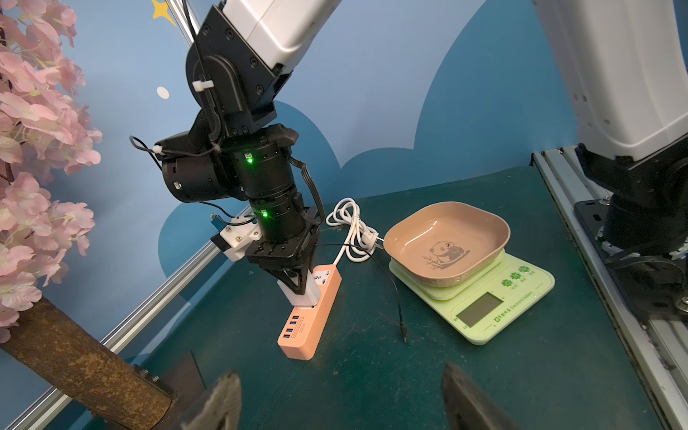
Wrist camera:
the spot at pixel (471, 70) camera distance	0.468 meters
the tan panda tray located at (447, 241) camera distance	0.360 meters
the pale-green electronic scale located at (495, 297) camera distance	0.289 meters
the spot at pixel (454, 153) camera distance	0.561 meters
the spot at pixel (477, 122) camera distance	0.513 meters
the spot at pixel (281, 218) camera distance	0.252 meters
